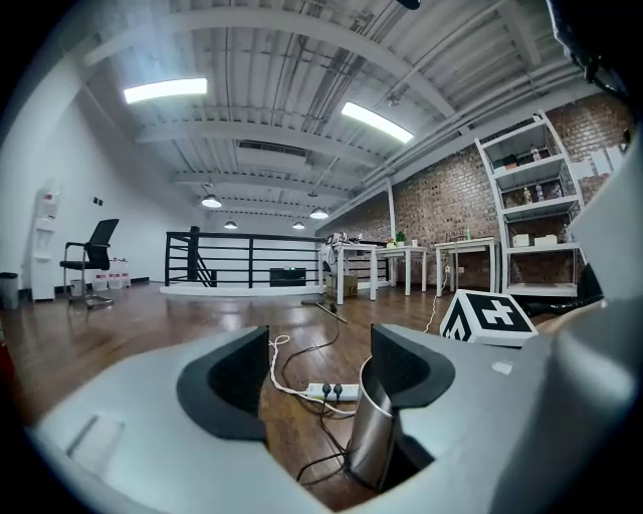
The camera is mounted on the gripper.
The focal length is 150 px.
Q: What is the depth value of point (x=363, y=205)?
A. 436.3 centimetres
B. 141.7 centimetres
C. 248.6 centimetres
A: A
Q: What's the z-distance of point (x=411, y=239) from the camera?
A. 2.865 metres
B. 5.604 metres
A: A
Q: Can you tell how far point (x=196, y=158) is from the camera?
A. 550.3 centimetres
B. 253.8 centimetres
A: B
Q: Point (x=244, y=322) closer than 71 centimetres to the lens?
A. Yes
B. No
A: B
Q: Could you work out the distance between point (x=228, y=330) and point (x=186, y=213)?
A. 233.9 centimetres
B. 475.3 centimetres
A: B
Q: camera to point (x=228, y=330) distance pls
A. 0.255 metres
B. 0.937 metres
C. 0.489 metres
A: B
